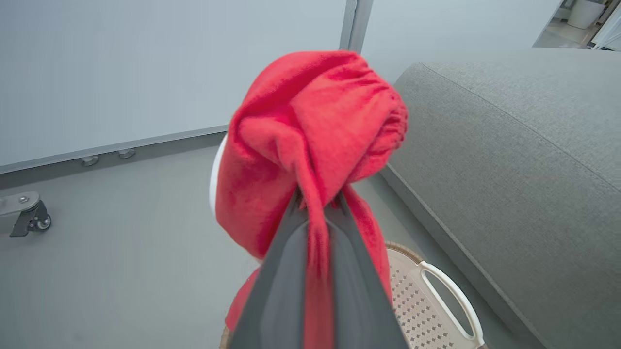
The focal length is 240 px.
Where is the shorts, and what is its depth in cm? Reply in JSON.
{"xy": [310, 145], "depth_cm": 8.4}
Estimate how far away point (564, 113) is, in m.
0.316
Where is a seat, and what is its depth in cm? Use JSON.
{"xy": [510, 170], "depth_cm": 32.5}
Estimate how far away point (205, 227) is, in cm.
51.4
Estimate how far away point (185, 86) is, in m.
0.535
